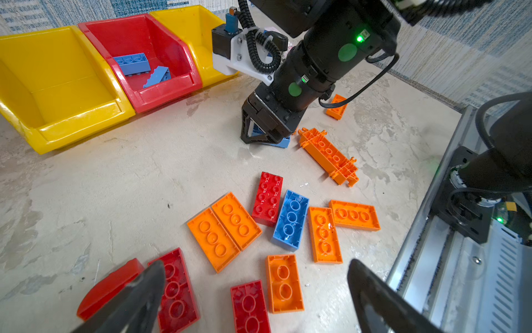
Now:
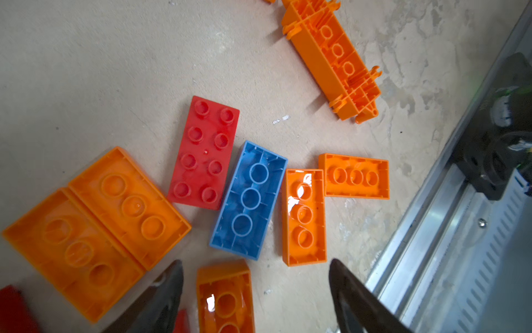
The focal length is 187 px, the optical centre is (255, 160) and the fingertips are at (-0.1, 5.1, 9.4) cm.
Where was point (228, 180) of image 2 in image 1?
[279, 208]
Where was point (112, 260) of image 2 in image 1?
[226, 243]
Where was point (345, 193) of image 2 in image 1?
[348, 223]
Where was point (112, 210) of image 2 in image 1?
[227, 220]
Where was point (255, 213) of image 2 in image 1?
[294, 224]
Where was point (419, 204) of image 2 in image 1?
[413, 241]
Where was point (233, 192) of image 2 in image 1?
[282, 215]
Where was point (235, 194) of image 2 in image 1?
[283, 216]
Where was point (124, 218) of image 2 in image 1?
[231, 224]
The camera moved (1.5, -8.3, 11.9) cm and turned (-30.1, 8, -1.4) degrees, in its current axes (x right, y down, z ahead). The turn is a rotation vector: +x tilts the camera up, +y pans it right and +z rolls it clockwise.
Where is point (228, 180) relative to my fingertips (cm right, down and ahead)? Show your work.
Match in image 1: (279, 208)
Lens distortion: small
With the camera's turn undone = (279, 208) rotated by (30.1, -8, 1.4) degrees = (252, 108)
Parallax in y = 108 − 180 = -72 px
Pixels from centre = 108 − 160 = -52 px
Depth = (focal length × move down − pixels from centre × move ahead) / parallax = (187 × (-8.3) − (-52) × 11.9) / (-72) = (-1552.1 − (-618.8)) / (-72) = -933.3 / (-72) = 13.0 cm
Right of the camera = (x − centre x) × depth / focal length = (228 − 255) × 13.0 / 187 = -1.9 cm
Down from the camera = (y − centre y) × depth / focal length = (180 − 160) × 13.0 / 187 = 1.4 cm
From the fingertips = (right, down, depth) − fingertips = (-1.9, 1.4, 13.0) − (-0.1, 5.1, 9.4) = (-1.8, -3.7, 3.6) cm
Between the fingers? no
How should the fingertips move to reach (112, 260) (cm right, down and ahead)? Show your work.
Match in image 1: (226, 243)
Lens distortion: small
With the camera's turn undone = (226, 243) rotated by (30.1, -8, 1.4) degrees = (201, 140)
Parallax in y = 140 − 260 = -120 px
Pixels from centre = 140 − 160 = -20 px
Depth = (focal length × move down − pixels from centre × move ahead) / parallax = (187 × (-8.3) − (-20) × 11.9) / (-120) = (-1552.1 − (-238)) / (-120) = -1314.1 / (-120) = 11.0 cm
Right of the camera ≈ -8.4 cm
Down from the camera ≈ 5.6 cm
From the fingertips = (right, down, depth) − fingertips = (-8.4, 5.6, 11.0) − (-0.1, 5.1, 9.4) = (-8.3, 0.5, 1.6) cm
Between the fingers? no
